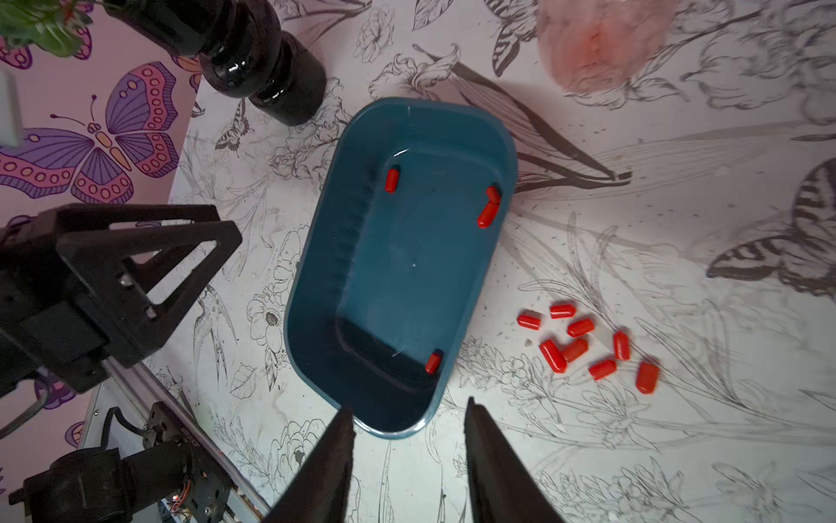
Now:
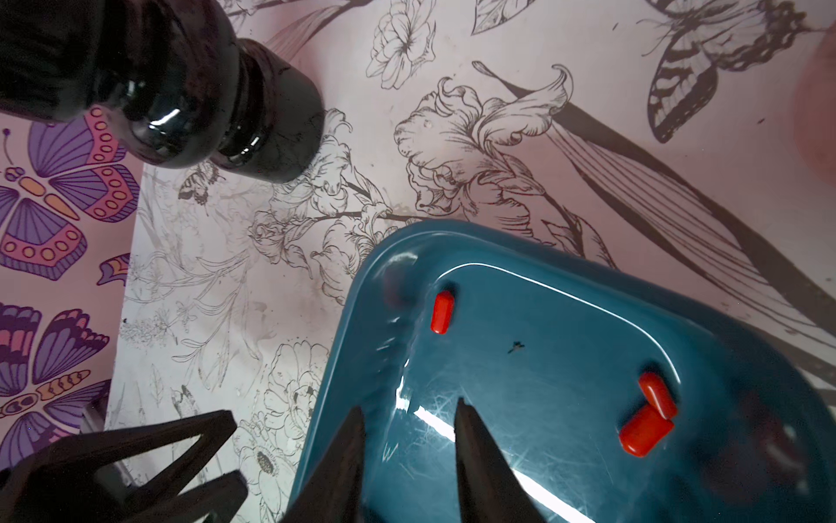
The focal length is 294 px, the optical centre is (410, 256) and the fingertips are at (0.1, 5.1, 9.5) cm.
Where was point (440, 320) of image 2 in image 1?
[391, 183]
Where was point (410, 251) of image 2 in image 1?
[374, 121]
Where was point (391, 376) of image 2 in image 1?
[360, 224]
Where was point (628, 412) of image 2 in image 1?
[483, 210]
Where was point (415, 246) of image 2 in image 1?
[376, 117]
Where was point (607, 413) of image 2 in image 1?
[474, 214]
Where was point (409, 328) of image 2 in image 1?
[371, 193]
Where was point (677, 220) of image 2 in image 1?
[504, 112]
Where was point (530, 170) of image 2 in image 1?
[440, 98]
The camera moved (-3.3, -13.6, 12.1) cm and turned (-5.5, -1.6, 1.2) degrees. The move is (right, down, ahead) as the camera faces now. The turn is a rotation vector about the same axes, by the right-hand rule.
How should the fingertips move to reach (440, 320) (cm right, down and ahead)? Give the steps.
Match in image 1: (391, 183)
Lens distortion: small, but non-square pixels can throw off triangulation
Depth ≈ 18.2 cm
Right of the camera ≈ 1.9 cm
Down from the camera ≈ 3.7 cm
From the fingertips = (right, down, depth) - fingertips = (1.9, 3.7, 18.2) - (0.1, 5.1, 9.5) = (1.8, -1.4, 8.7) cm
Between the fingers? no
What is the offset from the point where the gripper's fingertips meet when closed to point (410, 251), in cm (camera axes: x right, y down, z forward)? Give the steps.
Match in image 1: (374, 121)
Lens distortion: small, but non-square pixels can throw off triangulation
Depth ≈ 14.2 cm
Right of the camera = (x - centre x) × depth / focal length = (410 - 410) × 14.2 / 294 = 0.0 cm
Down from the camera = (y - centre y) × depth / focal length = (251 - 256) × 14.2 / 294 = -0.2 cm
From the fingertips = (right, down, depth) - fingertips = (0.0, -0.2, 14.2) - (0.1, 5.1, 9.5) = (-0.1, -5.3, 4.7) cm
Between the fingers? no
